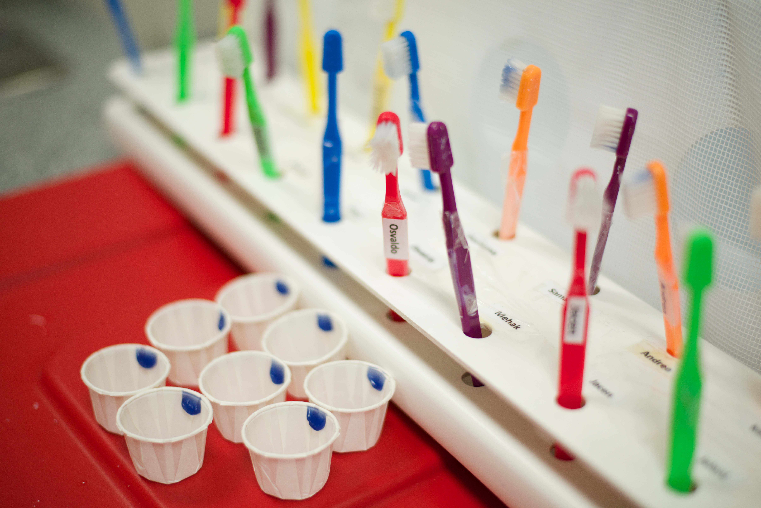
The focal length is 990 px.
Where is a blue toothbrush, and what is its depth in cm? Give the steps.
Position in the image: (332, 130)
Opposite edges: (332, 30), (332, 221)
Size in pixels = 221 - 30 = 191 px
True size ≈ 11.4 cm
Distance = focal length · true size / size in pixels = 990 · 11.4 / 191 = 59.1 cm
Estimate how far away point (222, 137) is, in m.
0.71
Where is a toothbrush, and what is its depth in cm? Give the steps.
Position in the image: (689, 365)
Opposite edges: (678, 490), (701, 228)
Size in pixels = √((701 - 678)² + (490 - 228)²) = 263 px
True size ≈ 11.1 cm
Distance = focal length · true size / size in pixels = 990 · 11.1 / 263 = 41.8 cm
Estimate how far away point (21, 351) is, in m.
0.61
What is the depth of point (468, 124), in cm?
66.6
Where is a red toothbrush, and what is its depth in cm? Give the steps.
Position in the image: (576, 292)
Opposite edges: (569, 408), (585, 168)
Size in pixels = √((585 - 569)² + (408 - 168)²) = 241 px
True size ≈ 10.8 cm
Distance = focal length · true size / size in pixels = 990 · 10.8 / 241 = 44.4 cm
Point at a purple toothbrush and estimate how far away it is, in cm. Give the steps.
Position in the image: (456, 244)
Opposite edges: (425, 123), (476, 338)
Size in pixels = √((476 - 425)² + (338 - 123)²) = 221 px
True size ≈ 10.8 cm
Distance = focal length · true size / size in pixels = 990 · 10.8 / 221 = 48.4 cm
